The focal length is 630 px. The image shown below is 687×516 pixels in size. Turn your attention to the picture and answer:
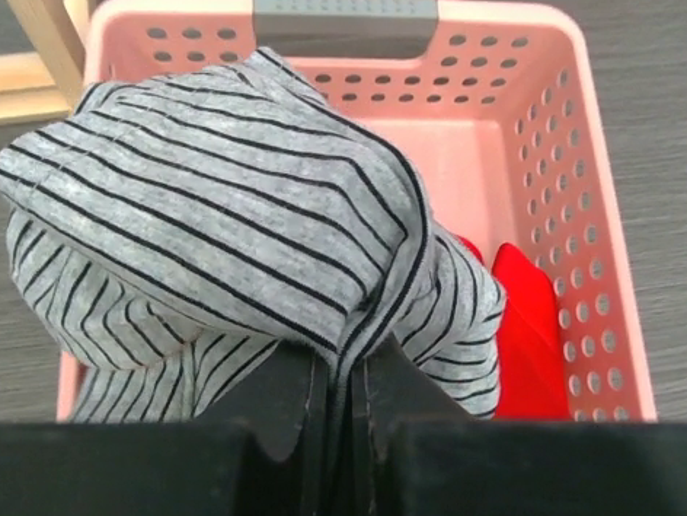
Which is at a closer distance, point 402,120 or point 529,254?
point 529,254

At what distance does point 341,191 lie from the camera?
11.2cm

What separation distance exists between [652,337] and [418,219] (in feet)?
0.868

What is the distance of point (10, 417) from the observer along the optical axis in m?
0.284

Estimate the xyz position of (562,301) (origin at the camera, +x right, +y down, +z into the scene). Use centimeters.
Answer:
(10.0, 1.9, 28.6)

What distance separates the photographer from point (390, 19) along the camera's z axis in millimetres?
269

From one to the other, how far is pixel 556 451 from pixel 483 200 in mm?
312

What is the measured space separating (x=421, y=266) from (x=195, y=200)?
1.66 inches

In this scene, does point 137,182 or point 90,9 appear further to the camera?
point 90,9

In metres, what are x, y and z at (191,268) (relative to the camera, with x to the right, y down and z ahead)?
(-0.026, 0.002, 0.110)

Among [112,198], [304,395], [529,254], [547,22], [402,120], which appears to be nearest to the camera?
[304,395]

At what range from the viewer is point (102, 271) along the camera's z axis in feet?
0.402

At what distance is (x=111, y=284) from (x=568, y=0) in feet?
1.176

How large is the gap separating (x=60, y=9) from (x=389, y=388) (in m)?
0.230

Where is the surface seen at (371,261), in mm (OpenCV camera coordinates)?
(5, 1, 111)

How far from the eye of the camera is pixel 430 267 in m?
0.119

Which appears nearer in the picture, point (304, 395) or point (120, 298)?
point (304, 395)

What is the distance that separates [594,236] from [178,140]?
19.6 centimetres

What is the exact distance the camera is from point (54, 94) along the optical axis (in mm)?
302

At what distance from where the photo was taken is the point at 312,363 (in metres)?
0.104

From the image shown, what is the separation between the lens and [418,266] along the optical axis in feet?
0.374

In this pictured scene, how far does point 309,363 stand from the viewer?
0.104 m

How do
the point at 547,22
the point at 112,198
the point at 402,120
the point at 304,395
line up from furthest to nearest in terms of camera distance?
the point at 402,120 → the point at 547,22 → the point at 112,198 → the point at 304,395
